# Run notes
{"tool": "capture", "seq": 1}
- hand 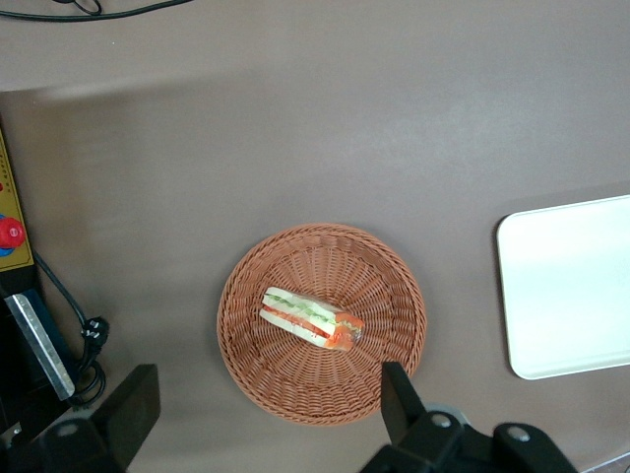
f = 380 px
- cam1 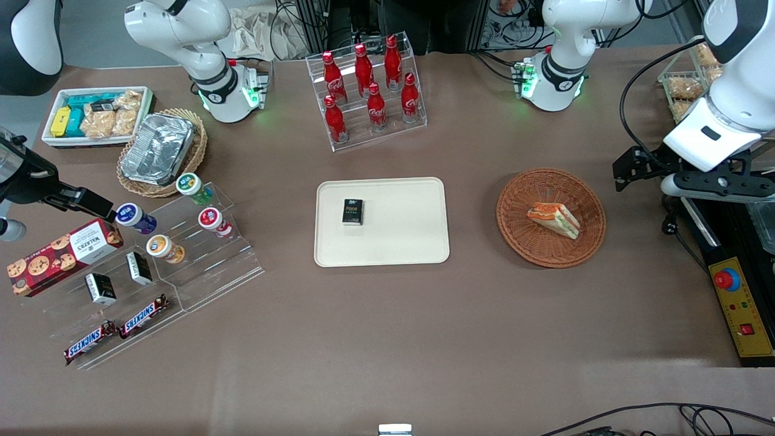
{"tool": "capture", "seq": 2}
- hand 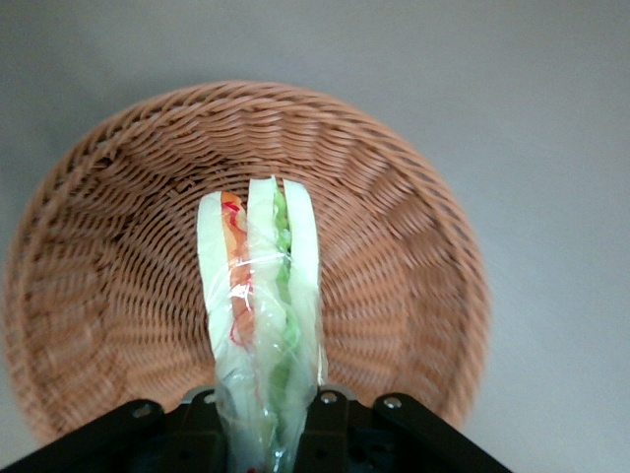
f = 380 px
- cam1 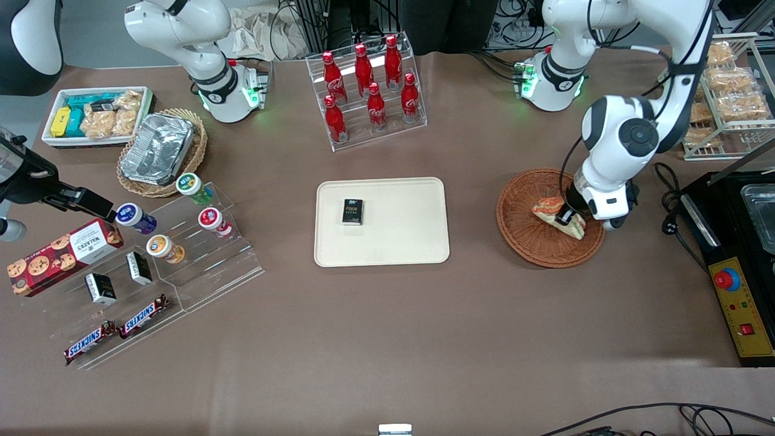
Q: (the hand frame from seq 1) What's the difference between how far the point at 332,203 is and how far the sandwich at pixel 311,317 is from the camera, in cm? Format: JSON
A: {"answer_cm": 8.5}
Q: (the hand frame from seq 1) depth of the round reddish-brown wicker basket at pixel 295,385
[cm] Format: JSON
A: {"answer_cm": 58.4}
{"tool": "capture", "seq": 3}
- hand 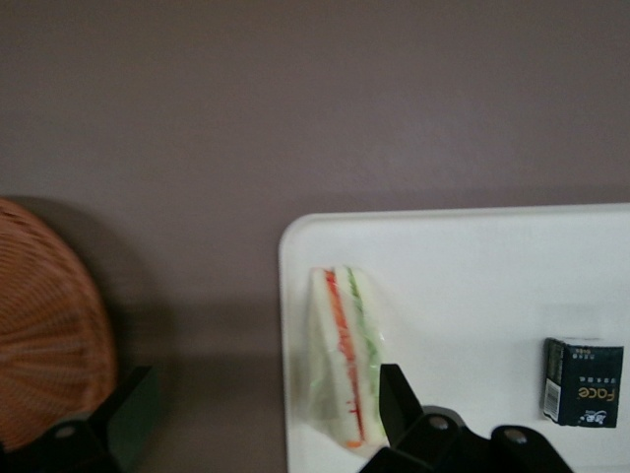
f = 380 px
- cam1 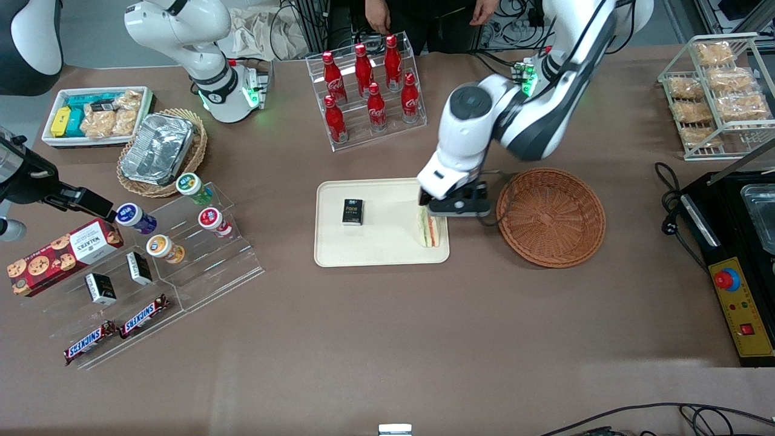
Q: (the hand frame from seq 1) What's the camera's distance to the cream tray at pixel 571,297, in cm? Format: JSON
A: {"answer_cm": 58.5}
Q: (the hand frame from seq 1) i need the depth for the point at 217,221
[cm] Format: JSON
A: {"answer_cm": 57.1}
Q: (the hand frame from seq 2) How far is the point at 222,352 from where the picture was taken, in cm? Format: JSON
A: {"answer_cm": 12.0}
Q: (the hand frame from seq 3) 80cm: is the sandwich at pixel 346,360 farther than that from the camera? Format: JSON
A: {"answer": false}
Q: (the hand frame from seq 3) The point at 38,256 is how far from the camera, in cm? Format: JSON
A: {"answer_cm": 33.7}
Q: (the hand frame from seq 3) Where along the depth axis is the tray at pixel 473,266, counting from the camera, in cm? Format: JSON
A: {"answer_cm": 35.1}
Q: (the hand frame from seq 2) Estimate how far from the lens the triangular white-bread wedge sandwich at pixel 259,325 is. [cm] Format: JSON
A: {"answer_cm": 12.1}
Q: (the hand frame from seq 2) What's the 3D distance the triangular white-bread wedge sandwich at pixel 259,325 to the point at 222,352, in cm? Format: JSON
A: {"answer_cm": 1.4}
